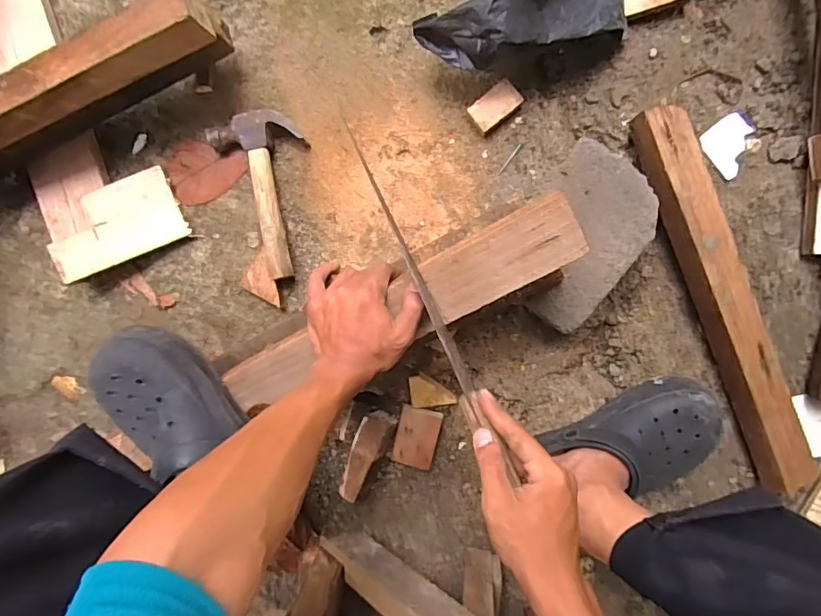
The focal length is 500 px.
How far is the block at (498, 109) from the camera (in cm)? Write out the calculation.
Edge pixels: (474, 124), (516, 88)
Physical size ≈ 6.9 cm
Size in pixels = √((516 − 474)² + (124 − 88)²) = 55 px
Distance from the camera = focal length × physical size ÷ size in pixels = 500 × 6.9 ÷ 55 = 62.7 cm
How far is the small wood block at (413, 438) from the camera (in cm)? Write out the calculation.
Edge pixels: (425, 409), (409, 467)
Physical size ≈ 8.3 cm
Size in pixels = √((425 − 409)² + (467 − 409)²) = 60 px
Distance from the camera = focal length × physical size ÷ size in pixels = 500 × 8.3 ÷ 60 = 69.2 cm
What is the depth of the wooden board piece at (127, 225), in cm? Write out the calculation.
Edge pixels: (48, 251), (175, 199)
Physical size ≈ 18.4 cm
Size in pixels = √((175 − 48)² + (251 − 199)²) = 137 px
Distance from the camera = focal length × physical size ÷ size in pixels = 500 × 18.4 ÷ 137 = 67.2 cm
